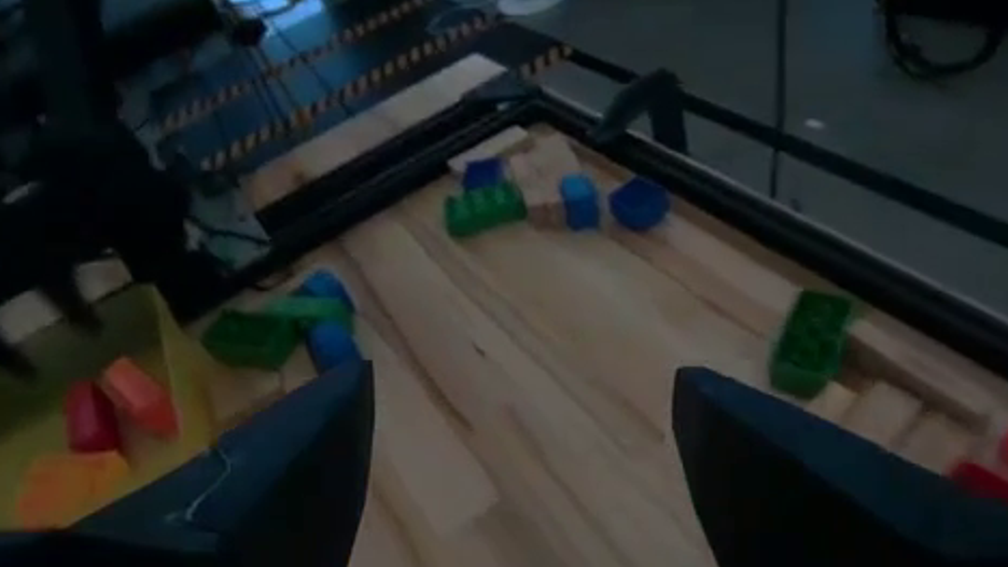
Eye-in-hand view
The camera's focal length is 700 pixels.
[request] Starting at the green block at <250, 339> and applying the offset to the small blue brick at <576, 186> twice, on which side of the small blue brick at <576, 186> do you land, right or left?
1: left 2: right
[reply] 2
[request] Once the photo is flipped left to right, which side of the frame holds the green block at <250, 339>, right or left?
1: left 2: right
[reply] 2
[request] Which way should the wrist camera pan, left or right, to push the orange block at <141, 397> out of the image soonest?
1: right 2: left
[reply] 1
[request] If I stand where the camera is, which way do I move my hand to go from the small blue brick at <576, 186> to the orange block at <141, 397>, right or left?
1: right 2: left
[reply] 2
